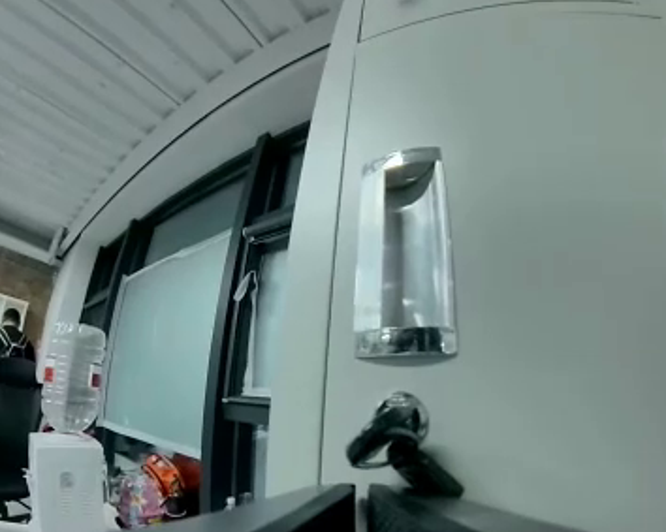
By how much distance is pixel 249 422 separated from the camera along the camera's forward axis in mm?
979

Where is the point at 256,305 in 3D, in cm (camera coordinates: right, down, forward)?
(-35.1, 17.2, 128.3)

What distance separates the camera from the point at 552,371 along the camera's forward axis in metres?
0.074

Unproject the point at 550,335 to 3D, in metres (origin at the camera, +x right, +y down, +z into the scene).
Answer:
(0.075, 0.020, 0.080)

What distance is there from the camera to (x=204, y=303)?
148.8cm

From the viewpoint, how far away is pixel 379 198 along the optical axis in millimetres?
144

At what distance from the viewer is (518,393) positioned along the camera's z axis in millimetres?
76

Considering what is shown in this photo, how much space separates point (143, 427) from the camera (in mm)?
1398

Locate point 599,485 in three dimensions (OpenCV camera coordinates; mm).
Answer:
(85, 64, 48)

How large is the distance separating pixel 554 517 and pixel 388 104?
0.225m

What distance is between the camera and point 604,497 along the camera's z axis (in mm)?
45

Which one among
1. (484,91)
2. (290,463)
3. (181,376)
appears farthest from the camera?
(181,376)

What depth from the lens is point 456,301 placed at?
102mm

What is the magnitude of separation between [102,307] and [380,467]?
315.6 cm

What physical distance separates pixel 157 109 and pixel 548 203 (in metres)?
2.507

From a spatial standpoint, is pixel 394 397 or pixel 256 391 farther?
pixel 256 391

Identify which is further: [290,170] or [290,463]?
[290,170]

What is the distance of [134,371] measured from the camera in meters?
1.668

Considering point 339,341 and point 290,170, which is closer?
point 339,341

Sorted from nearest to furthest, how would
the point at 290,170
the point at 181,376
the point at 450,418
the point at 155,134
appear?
the point at 450,418
the point at 181,376
the point at 290,170
the point at 155,134

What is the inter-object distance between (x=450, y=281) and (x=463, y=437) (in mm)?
60

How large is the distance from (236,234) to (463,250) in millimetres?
1406

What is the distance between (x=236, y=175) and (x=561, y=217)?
2124 mm
